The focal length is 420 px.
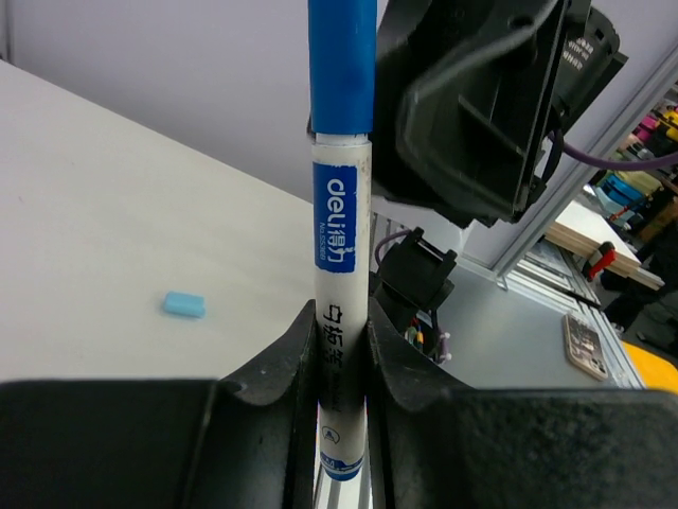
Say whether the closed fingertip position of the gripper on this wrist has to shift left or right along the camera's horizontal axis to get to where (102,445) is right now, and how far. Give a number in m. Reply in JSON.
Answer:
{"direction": "left", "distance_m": 0.017}

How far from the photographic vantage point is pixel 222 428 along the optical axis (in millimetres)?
40

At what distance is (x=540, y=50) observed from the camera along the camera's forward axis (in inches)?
6.12

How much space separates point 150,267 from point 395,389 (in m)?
0.48

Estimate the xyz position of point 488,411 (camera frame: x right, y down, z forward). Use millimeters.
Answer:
(12, 13, 33)

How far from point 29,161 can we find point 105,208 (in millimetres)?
123

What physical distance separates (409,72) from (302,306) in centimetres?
42.7

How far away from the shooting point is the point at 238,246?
586mm

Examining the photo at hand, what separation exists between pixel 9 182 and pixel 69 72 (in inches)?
14.56

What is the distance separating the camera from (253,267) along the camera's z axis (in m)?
0.57

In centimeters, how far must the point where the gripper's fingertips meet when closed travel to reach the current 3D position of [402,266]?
35.0

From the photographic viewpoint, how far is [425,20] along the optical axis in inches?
6.25

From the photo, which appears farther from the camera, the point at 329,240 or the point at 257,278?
the point at 257,278

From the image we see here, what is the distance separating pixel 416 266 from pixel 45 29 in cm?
76.5

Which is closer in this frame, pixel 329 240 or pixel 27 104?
pixel 329 240

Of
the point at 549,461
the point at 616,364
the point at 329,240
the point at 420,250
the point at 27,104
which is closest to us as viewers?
the point at 549,461

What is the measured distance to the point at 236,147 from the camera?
2.606ft

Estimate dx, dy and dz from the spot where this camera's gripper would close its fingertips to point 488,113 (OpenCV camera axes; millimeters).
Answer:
(57, -73, 8)

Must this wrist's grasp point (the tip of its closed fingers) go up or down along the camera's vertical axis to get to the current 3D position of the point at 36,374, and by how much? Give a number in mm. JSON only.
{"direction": "down", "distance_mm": 83}

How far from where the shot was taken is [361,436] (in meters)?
0.14

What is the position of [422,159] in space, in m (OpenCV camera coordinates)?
(0.019, -0.023, 0.101)

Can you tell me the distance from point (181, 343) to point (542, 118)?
1.286 feet

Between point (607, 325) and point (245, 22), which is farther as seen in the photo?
point (607, 325)

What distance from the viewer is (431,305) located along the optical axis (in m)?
0.51

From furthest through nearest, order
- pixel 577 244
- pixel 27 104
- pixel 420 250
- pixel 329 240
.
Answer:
1. pixel 577 244
2. pixel 27 104
3. pixel 420 250
4. pixel 329 240

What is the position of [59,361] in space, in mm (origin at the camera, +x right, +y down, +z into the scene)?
(-254, 94, 366)

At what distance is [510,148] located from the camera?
153 mm
